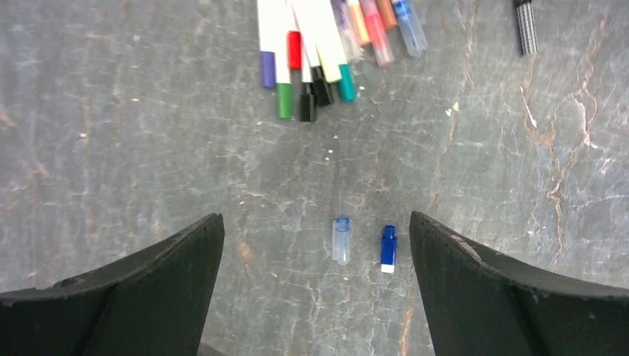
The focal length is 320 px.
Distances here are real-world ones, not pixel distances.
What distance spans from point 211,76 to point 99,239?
23.2 centimetres

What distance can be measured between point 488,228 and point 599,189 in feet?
0.281

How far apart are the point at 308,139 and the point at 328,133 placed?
0.019 m

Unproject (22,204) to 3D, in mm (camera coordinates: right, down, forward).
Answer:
(-354, 30, 379)

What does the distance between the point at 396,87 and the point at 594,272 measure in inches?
8.68

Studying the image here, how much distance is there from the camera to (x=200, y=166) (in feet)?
1.048

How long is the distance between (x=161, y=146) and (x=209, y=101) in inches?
2.84

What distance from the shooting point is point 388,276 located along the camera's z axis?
29.6 centimetres

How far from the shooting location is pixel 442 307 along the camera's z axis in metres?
0.108

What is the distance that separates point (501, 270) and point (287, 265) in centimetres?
25.5

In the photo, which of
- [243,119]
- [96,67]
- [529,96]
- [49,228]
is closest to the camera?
[529,96]

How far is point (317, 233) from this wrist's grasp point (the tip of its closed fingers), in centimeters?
15.8

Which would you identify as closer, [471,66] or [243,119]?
[471,66]

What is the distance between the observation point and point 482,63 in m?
0.251

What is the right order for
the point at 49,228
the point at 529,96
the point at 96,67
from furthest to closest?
the point at 49,228, the point at 96,67, the point at 529,96

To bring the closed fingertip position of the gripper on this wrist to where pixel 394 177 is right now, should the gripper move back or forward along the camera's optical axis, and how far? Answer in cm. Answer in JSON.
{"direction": "forward", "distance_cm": 13.1}

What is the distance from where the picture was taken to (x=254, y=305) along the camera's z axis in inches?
13.07

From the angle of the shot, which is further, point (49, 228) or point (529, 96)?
point (49, 228)

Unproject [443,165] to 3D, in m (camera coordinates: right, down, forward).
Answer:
(0.105, -0.012, 0.270)

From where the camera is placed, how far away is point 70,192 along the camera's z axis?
36.1 centimetres

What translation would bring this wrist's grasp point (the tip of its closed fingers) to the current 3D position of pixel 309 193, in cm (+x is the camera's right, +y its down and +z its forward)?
(-0.7, -0.5, 15.0)

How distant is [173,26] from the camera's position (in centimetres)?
30.2

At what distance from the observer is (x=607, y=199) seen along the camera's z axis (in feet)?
0.813

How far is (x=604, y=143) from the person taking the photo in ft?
0.795

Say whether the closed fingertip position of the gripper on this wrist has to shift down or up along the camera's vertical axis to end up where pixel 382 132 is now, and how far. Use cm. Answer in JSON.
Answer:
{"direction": "up", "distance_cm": 5.9}

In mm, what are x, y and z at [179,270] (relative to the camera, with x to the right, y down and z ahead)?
(-44, 29, 101)

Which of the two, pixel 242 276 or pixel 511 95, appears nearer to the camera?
pixel 511 95
